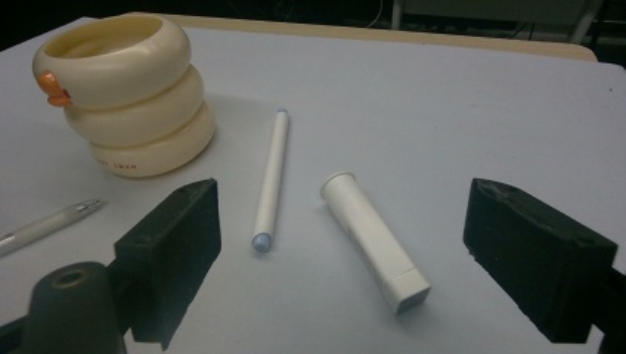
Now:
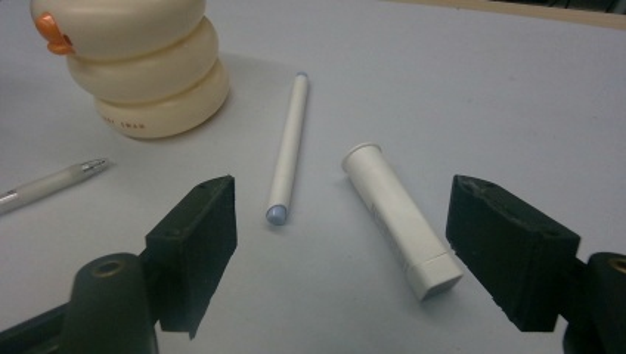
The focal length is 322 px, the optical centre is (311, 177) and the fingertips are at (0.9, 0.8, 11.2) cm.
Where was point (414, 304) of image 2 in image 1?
[390, 318]
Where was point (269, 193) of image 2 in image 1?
[254, 223]
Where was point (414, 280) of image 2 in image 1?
[388, 296]
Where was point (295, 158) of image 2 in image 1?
[277, 188]
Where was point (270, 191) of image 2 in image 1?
[255, 220]
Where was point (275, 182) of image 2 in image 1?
[259, 211]
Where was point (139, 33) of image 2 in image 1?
[131, 84]
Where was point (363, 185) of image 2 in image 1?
[340, 210]
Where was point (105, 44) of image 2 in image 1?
[100, 96]
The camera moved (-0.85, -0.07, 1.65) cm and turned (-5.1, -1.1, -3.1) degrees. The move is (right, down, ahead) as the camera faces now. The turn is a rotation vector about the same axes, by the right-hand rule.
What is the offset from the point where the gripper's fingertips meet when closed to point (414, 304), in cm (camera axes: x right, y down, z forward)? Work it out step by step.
Match in image 1: (390, 318)
Lens distortion: small
Without the rotation = (390, 318) rotated by (5.1, 1.1, 3.1) degrees = (387, 290)
Shift in x = 387 - 414 = -27 px
Pixels from centre = 387 - 311 = 76 px
Depth = (focal length * move right - pixels from centre * move ahead) / shift = (322 * (-0.85) - 76 * 1.65) / (-27) = (-273.7 - 125.4) / (-27) = -399.1 / (-27) = 14.8 cm
Right of the camera = (x - centre x) * depth / focal length = (414 - 311) * 14.8 / 322 = 4.7 cm
Down from the camera = (y - centre y) * depth / focal length = (304 - 177) * 14.8 / 322 = 5.8 cm
From the fingertips = (right, down, depth) - fingertips = (4.7, 5.8, 14.8) - (0.9, 0.8, 11.2) = (3.8, 5.0, 3.6) cm
Between the fingers? no
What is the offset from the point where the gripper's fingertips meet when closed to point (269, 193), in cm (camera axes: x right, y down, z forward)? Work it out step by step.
Match in image 1: (254, 223)
Lens distortion: small
Without the rotation = (254, 223) rotated by (5.1, 1.1, 3.1) degrees = (259, 191)
Shift in x = 259 - 269 = -10 px
Pixels from centre = 259 - 311 = -52 px
Depth = (focal length * move right - pixels from centre * move ahead) / shift = (322 * (-0.85) - (-52) * 1.65) / (-10) = (-273.7 - (-85.8)) / (-10) = -187.9 / (-10) = 18.8 cm
Right of the camera = (x - centre x) * depth / focal length = (269 - 311) * 18.8 / 322 = -2.5 cm
Down from the camera = (y - centre y) * depth / focal length = (193 - 177) * 18.8 / 322 = 0.9 cm
From the fingertips = (right, down, depth) - fingertips = (-2.5, 0.9, 18.8) - (0.9, 0.8, 11.2) = (-3.4, 0.1, 7.6) cm
Between the fingers? no
